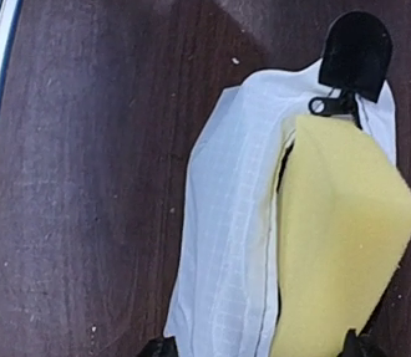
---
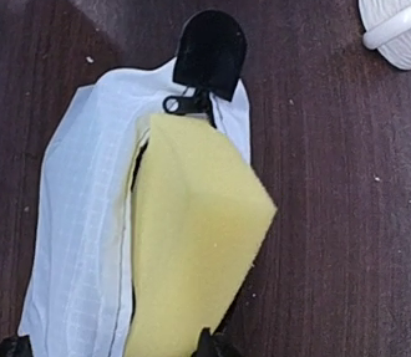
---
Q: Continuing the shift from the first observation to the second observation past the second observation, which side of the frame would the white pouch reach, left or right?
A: Left
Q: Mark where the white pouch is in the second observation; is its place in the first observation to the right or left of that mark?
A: Right
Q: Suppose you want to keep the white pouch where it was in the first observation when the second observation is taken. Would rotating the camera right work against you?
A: Yes
